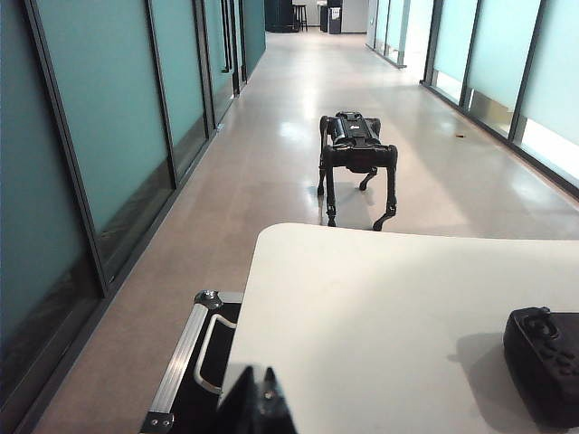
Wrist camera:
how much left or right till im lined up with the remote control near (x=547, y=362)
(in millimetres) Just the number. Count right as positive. +215
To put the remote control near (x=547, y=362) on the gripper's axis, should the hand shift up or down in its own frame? down
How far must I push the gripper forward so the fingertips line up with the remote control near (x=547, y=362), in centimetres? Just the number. 17.8
